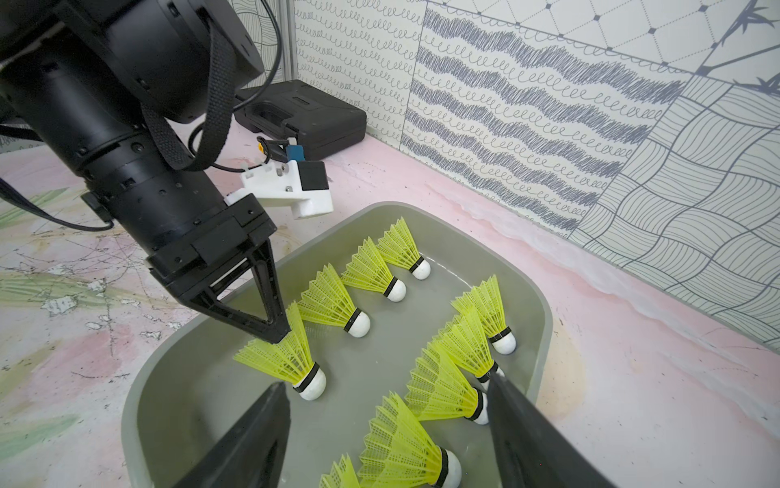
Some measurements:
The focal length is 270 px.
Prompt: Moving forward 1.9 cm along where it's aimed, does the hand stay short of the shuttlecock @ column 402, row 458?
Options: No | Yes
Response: Yes

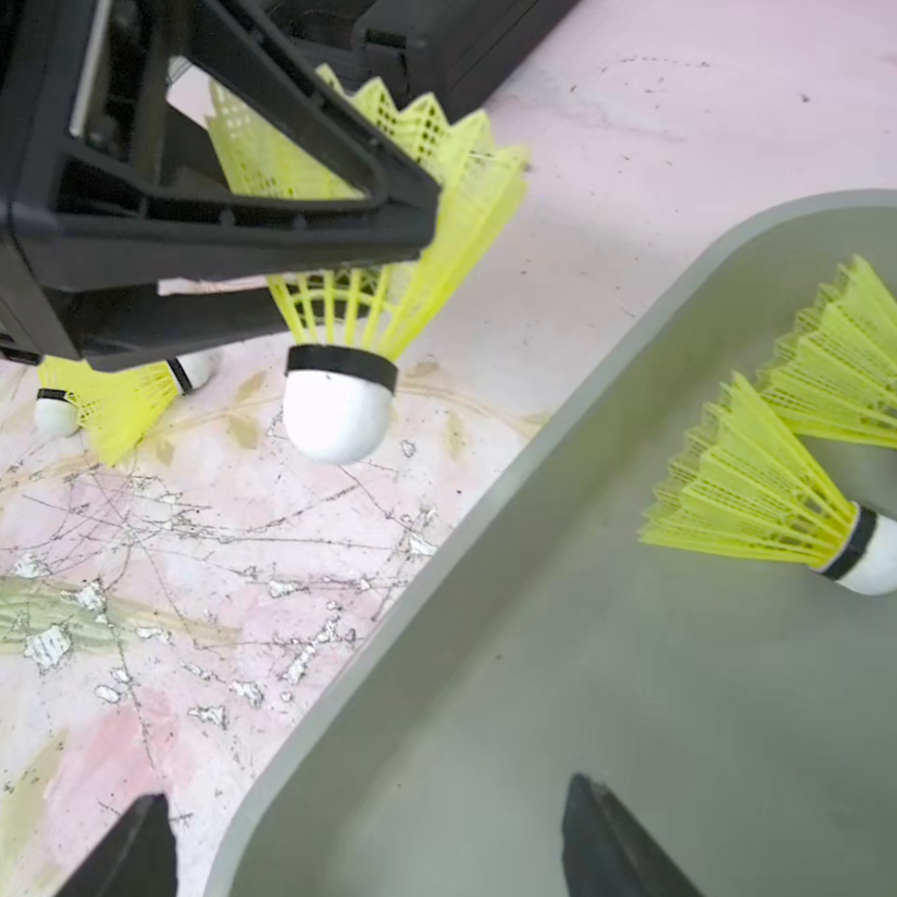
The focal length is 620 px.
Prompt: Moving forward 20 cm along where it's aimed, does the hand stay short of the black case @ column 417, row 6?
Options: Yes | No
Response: Yes

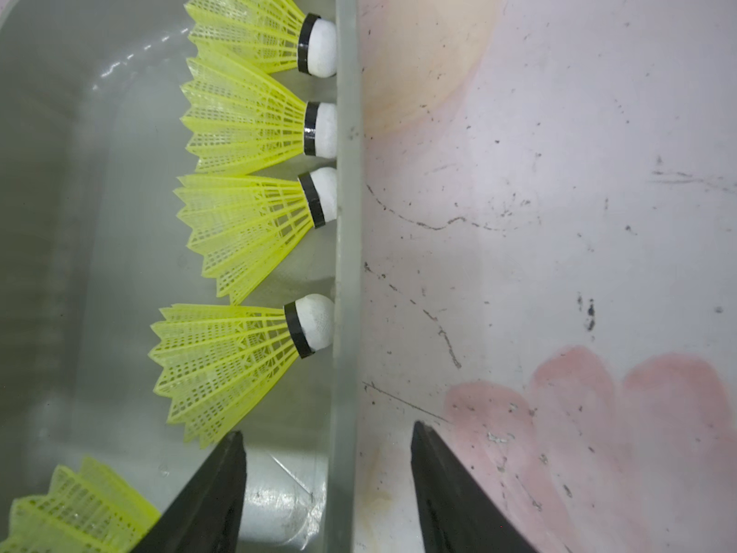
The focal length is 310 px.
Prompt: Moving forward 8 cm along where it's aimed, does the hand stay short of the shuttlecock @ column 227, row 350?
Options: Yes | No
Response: No

